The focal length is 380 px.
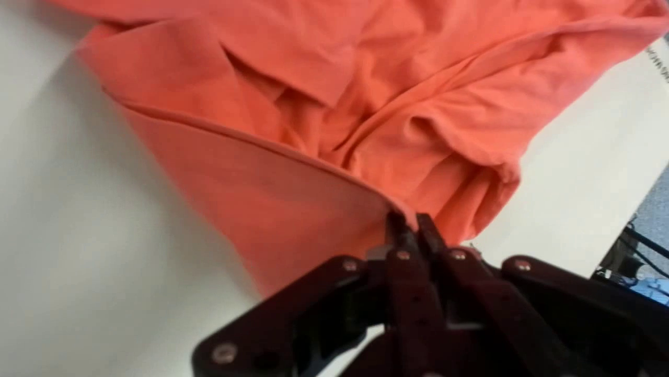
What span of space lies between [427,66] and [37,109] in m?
0.225

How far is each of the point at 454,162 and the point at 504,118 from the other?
0.045 m

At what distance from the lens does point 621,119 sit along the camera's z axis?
1.088ft

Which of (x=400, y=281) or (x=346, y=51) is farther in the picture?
(x=346, y=51)

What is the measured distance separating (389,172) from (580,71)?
0.541ft

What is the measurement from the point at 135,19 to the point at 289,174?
0.356 feet

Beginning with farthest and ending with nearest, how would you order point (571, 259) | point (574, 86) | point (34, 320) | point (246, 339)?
point (571, 259) > point (574, 86) > point (34, 320) > point (246, 339)

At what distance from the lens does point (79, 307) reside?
0.734 feet

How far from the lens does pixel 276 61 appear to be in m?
0.210

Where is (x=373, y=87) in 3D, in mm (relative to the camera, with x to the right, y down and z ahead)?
(24, -65, 243)

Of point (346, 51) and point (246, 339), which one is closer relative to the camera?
point (246, 339)

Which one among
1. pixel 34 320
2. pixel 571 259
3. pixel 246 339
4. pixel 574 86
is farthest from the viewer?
pixel 571 259

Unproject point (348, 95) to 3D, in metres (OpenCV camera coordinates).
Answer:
(0.008, -0.059, 0.238)

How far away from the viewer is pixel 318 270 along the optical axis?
119 mm

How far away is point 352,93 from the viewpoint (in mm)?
239

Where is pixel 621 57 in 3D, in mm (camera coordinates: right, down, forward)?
(218, -101, 294)

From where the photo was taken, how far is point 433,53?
0.251 metres

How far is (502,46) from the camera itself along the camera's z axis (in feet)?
0.851

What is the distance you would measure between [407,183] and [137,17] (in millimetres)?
176

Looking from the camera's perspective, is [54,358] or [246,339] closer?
[246,339]

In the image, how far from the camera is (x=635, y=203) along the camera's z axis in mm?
359

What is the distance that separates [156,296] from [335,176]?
0.479ft

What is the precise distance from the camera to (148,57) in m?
0.188
